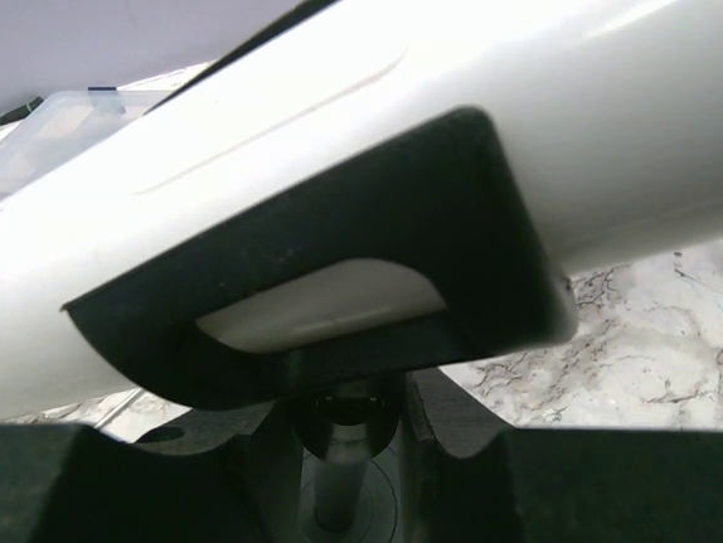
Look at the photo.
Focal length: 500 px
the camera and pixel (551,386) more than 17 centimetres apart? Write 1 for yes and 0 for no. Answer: 1
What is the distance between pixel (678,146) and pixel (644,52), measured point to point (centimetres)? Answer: 1.0 centimetres
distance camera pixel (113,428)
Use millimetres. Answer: 263 millimetres
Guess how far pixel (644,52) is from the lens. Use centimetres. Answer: 4.4 centimetres
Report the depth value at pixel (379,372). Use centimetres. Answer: 6.8 centimetres
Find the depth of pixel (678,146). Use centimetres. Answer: 4.6 centimetres
